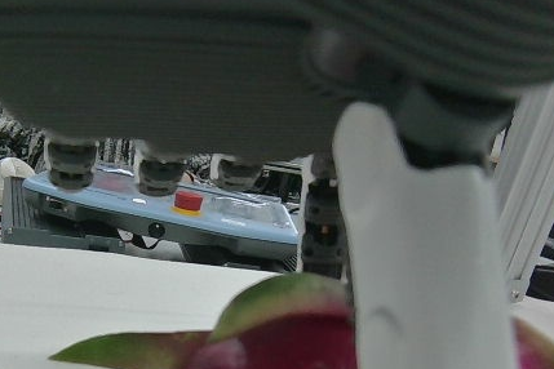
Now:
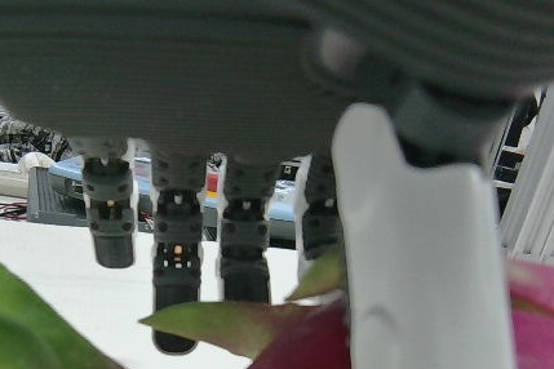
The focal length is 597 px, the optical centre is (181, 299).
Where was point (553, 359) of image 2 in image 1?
out of view
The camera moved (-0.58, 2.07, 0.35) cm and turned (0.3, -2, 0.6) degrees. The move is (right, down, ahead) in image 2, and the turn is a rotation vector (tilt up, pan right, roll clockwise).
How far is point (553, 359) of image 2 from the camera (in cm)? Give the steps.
Same point in image 1: out of view, so can't triangulate
Estimated depth ≈ 8.6 cm
